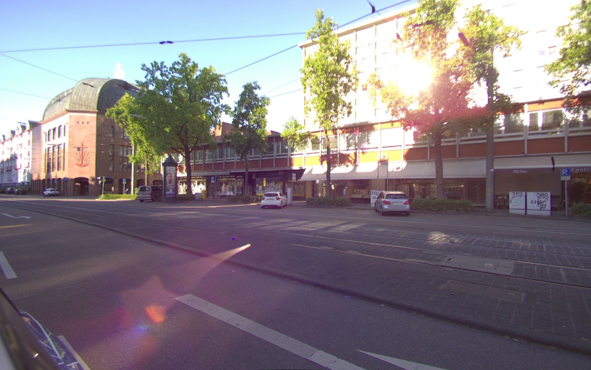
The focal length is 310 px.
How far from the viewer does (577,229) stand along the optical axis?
12730 mm

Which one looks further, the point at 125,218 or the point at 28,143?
the point at 28,143

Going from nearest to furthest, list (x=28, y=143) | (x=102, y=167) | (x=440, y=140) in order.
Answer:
(x=440, y=140) → (x=102, y=167) → (x=28, y=143)

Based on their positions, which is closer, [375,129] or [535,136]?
[535,136]

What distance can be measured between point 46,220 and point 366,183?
31.3 metres

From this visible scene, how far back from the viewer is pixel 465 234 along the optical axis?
9402 millimetres

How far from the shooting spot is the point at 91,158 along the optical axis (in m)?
59.7

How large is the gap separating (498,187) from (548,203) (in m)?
6.82

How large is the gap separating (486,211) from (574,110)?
924 cm

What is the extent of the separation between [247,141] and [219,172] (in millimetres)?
11110

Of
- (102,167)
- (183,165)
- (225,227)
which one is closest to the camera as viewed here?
(225,227)

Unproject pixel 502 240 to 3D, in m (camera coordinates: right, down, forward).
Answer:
(5.67, 1.47, 8.24)

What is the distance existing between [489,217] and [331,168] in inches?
663

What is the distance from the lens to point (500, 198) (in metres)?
23.5

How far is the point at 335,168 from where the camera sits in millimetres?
32495

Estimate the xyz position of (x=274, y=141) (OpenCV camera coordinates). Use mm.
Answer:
(-1995, -5004, 37776)

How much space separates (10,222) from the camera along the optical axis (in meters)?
12.8

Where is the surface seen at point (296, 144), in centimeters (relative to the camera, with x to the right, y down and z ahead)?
(55, -369, 2936)

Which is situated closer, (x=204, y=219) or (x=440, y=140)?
(x=204, y=219)

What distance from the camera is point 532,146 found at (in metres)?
22.4

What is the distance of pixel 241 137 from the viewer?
32176 millimetres

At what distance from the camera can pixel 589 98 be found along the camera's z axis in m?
20.5

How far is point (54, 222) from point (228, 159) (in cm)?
3076
